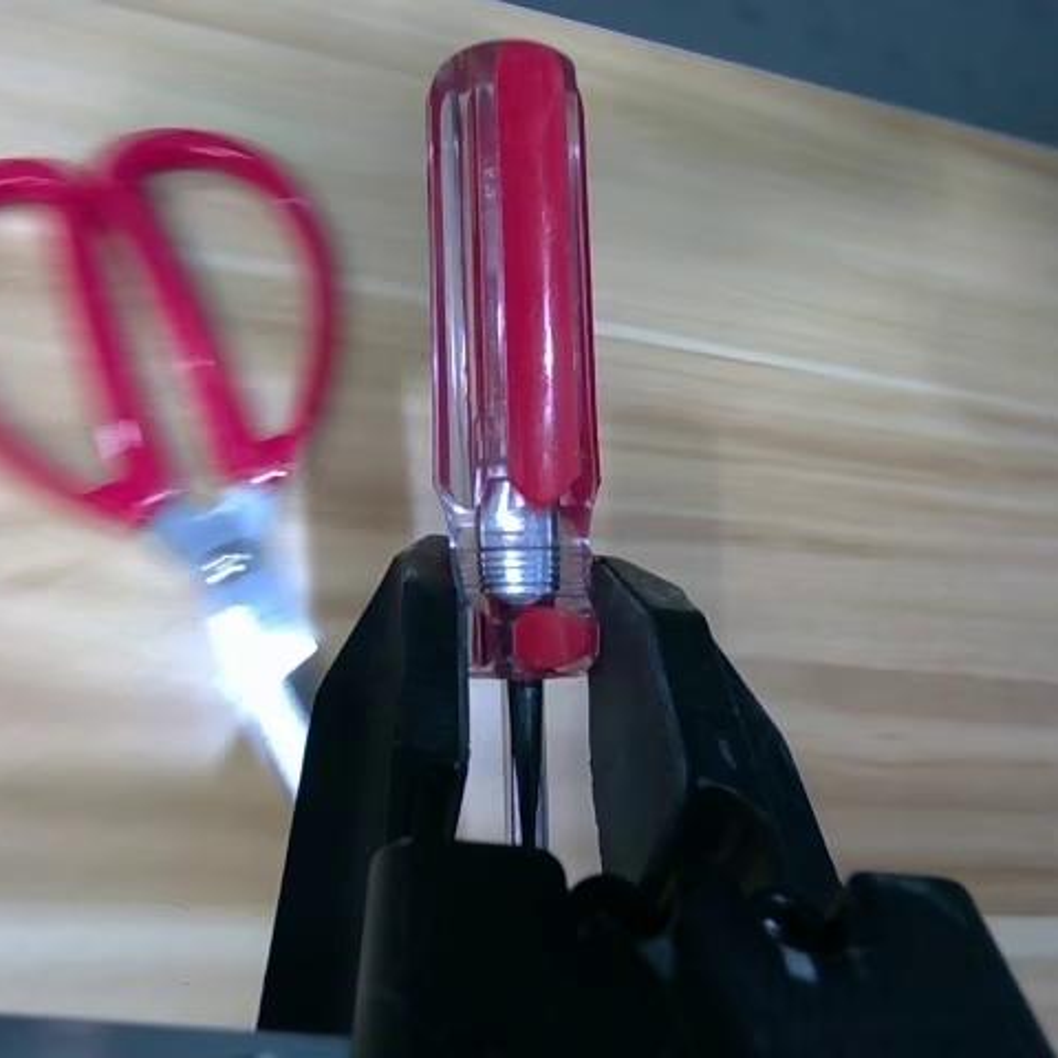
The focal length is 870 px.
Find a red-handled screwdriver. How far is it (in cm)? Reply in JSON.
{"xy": [514, 331], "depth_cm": 11.9}
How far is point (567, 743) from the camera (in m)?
0.17
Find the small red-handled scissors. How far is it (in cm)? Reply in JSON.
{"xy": [131, 375], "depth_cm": 18.6}
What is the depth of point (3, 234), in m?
0.20
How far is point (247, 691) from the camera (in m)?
0.17
